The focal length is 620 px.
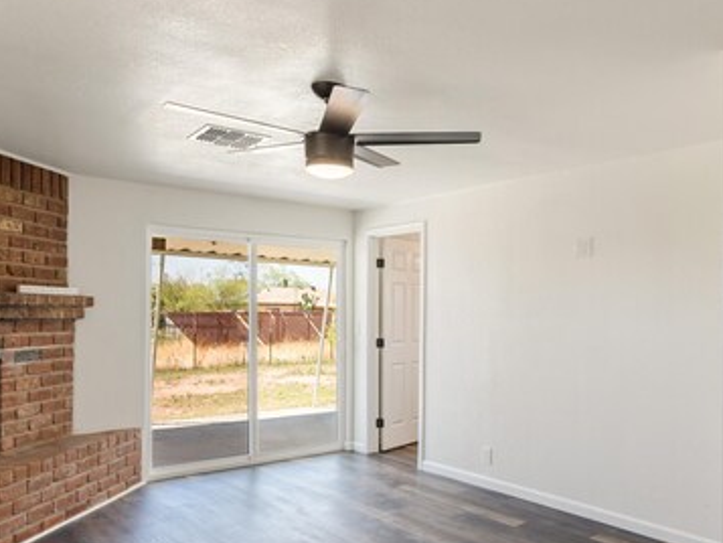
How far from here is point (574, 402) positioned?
4210 millimetres

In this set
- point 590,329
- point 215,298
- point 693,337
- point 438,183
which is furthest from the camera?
point 215,298

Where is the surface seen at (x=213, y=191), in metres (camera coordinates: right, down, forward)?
(-1.23, -0.68, 5.72)

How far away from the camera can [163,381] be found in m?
5.62

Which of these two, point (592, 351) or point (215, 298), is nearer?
point (592, 351)

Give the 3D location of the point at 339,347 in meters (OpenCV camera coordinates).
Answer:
(-0.20, 0.80, 6.52)

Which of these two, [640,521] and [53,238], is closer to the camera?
[640,521]

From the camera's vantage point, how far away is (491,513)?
423cm

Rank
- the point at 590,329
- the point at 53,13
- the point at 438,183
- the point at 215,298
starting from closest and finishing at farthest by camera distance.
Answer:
the point at 53,13, the point at 590,329, the point at 438,183, the point at 215,298

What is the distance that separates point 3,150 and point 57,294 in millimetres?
1003

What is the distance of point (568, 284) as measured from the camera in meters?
4.30

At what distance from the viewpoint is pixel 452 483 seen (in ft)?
16.6

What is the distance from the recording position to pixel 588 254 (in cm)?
416

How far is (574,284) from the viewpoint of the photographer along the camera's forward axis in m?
4.25

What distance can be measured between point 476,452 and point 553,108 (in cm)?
304

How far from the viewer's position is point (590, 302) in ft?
13.5

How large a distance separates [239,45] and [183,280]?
347 centimetres

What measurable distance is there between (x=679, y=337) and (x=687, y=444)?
26.2 inches

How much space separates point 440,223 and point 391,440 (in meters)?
2.40

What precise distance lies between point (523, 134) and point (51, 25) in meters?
2.29

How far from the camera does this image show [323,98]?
10.0ft

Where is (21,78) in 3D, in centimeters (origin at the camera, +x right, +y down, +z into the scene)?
(-148, -85, 315)
